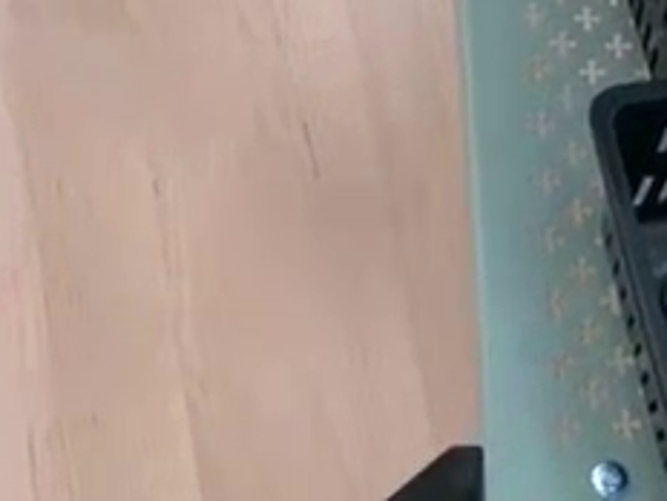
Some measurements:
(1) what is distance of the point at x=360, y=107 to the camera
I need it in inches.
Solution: 16.4
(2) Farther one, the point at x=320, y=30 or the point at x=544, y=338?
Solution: point at x=320, y=30
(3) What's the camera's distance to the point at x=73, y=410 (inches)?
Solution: 15.0
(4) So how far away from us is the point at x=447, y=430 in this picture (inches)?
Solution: 14.7
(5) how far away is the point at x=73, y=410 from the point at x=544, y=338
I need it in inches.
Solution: 8.6
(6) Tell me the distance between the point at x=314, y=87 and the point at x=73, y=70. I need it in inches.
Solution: 3.9
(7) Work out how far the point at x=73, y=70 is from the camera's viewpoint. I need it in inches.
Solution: 16.7
